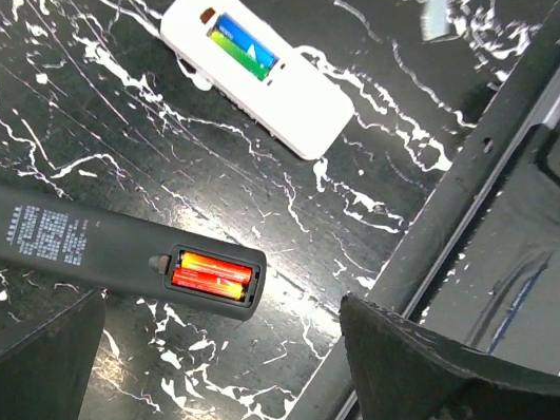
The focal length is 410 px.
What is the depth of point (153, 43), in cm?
26.5
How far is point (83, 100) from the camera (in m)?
0.258
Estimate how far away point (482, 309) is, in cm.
30.2
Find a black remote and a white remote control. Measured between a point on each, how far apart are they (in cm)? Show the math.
Black remote: at (65, 241), depth ≈ 24.0 cm
White remote control: at (302, 110), depth ≈ 26.2 cm
Offset in the image plane ≈ 16.5 cm
Depth offset = 26.2 - 24.0 = 2.2 cm
Distance = sqrt(offset in the image plane^2 + depth offset^2) = sqrt(16.5^2 + 2.2^2) = 16.6 cm
